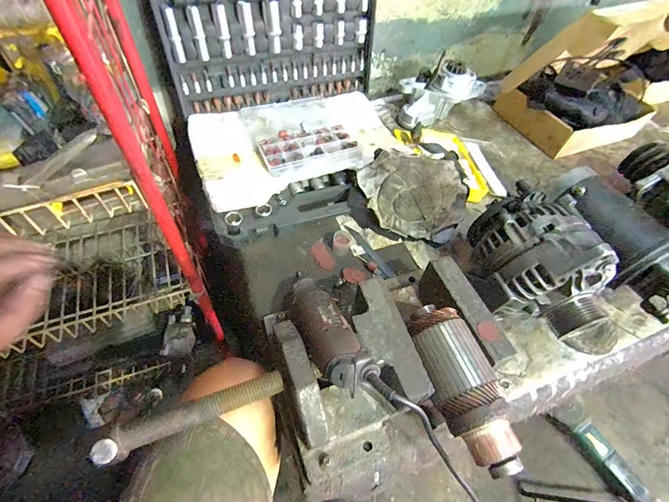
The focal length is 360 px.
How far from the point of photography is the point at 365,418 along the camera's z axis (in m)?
0.400

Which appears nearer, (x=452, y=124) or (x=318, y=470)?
(x=318, y=470)

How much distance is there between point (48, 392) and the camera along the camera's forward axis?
0.832 metres

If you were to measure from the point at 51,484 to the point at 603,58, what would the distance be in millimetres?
1588

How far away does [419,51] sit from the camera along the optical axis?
2.795 feet

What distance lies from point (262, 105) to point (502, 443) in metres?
0.669

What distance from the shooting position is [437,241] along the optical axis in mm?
594

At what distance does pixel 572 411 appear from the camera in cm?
93.5

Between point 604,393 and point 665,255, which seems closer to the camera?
point 665,255

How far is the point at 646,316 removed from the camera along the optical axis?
1.809 ft

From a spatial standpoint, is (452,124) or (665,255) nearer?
(665,255)

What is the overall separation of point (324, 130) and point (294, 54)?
16.3 cm

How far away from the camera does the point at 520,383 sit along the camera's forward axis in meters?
0.470

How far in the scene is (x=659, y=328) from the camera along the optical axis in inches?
21.29

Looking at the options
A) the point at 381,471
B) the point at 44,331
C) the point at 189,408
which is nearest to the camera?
the point at 189,408

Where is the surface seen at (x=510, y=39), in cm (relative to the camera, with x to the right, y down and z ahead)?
(46.0, -55.4, 93.0)

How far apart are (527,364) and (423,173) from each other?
322 millimetres

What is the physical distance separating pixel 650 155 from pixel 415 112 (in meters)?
0.433

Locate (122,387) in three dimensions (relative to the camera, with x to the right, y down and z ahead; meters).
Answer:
(-0.511, 0.329, 0.857)

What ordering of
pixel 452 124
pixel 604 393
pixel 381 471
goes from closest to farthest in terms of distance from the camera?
1. pixel 381 471
2. pixel 452 124
3. pixel 604 393

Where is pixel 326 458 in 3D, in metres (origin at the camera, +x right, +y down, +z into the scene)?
(-0.008, 0.223, 0.381)

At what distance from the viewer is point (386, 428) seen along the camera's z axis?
0.422m

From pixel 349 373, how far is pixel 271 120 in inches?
21.50
